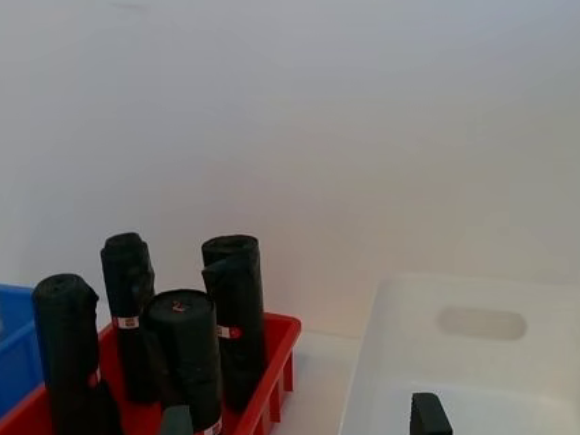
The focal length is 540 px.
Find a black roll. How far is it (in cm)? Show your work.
Position in the image: (87, 426)
Endpoints: (45, 380), (98, 370)
Size in the image = √((98 − 45)² + (380 − 370)²) = 54 px
Physical size ≈ 3.7 cm
Distance = focal length × physical size / size in the image = 540 × 3.7 / 54 = 37.0 cm
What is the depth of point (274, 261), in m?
0.607
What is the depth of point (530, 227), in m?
0.515
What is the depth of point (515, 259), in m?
0.531
